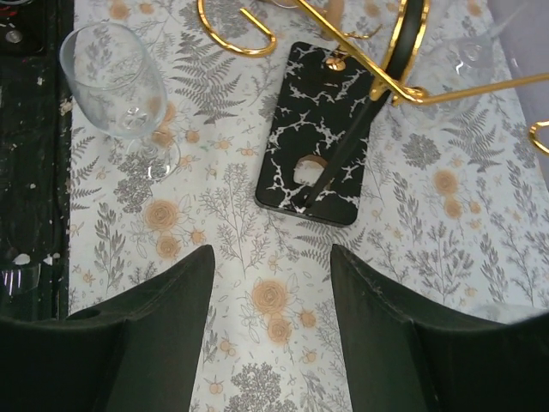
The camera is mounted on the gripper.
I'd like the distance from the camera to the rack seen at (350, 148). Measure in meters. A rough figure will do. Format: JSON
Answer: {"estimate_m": 0.30}
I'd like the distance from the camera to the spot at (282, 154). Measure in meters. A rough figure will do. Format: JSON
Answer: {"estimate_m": 0.45}
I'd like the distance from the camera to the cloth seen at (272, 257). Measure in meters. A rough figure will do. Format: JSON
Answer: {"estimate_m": 0.44}
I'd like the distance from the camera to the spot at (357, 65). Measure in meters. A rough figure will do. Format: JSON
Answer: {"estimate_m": 0.51}
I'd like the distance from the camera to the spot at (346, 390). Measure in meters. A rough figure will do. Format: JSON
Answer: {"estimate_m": 0.41}
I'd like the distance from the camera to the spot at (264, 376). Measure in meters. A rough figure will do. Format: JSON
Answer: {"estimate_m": 0.40}
